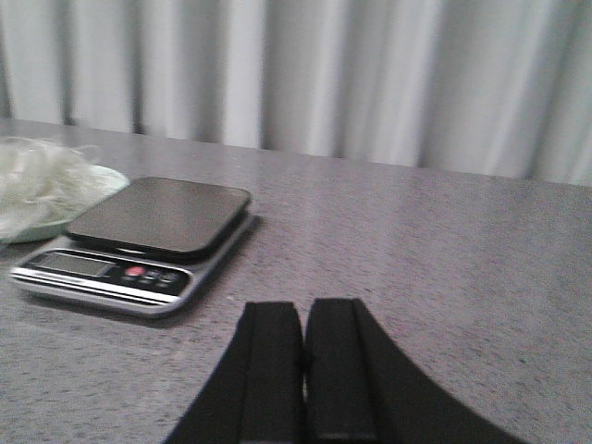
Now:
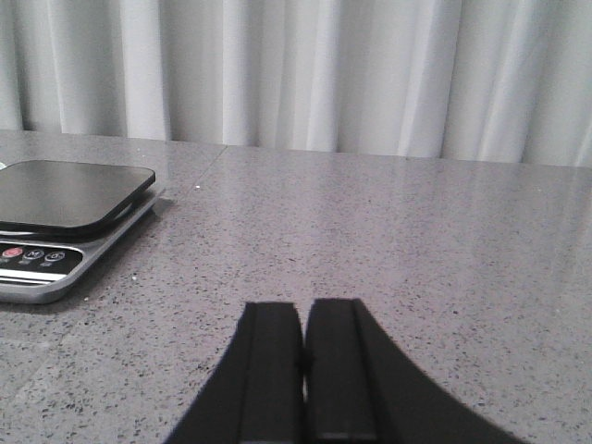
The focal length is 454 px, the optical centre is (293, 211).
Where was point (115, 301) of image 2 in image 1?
[214, 320]
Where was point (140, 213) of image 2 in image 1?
[237, 233]
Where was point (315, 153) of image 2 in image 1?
[397, 167]
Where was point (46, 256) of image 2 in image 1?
[162, 277]
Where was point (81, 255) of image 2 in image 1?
[189, 277]
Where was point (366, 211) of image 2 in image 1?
[445, 240]
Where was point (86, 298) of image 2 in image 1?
[190, 315]
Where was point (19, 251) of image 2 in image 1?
[140, 270]
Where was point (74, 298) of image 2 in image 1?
[182, 314]
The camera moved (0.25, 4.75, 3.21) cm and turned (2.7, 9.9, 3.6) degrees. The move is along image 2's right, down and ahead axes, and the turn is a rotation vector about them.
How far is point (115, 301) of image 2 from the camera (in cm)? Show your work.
In image 1: (214, 320)
Lens distortion: small
With the camera's turn undone = (214, 320) rotated by (-2.7, -9.9, -3.6) degrees = (136, 356)
Disparity in y = 356 − 301 = 55 px
Pixels from centre = 356 − 211 = 145 px
Depth = (focal length × move down − pixels from centre × move ahead) ÷ disparity = (454 × 4.75 − 145 × 3.21) ÷ 55 = (2156.5 − 465.45) ÷ 55 = 1691.05 ÷ 55 = 30.7 cm
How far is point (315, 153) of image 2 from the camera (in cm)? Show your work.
In image 1: (397, 167)
Lens distortion: small
With the camera's turn undone = (397, 167) rotated by (-2.7, -9.9, -3.6) degrees = (314, 185)
Disparity in y = 185 − 153 = 32 px
Pixels from centre = 185 − 211 = -26 px
Depth = (focal length × move down − pixels from centre × move ahead) ÷ disparity = (454 × 4.75 − (-26) × 3.21) ÷ 32 = (2156.5 − (-83.46)) ÷ 32 = 2239.96 ÷ 32 = 70.0 cm
